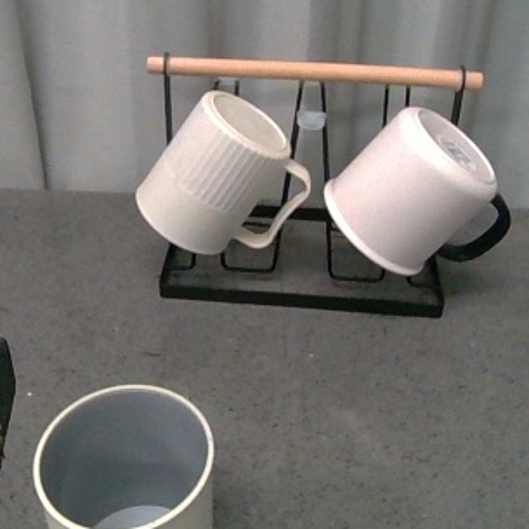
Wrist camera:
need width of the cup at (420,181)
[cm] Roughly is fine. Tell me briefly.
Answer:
The cup at (420,181) is approximately 11cm in width.
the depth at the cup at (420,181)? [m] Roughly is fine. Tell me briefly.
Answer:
The z-distance from the camera to the cup at (420,181) is 0.45m.
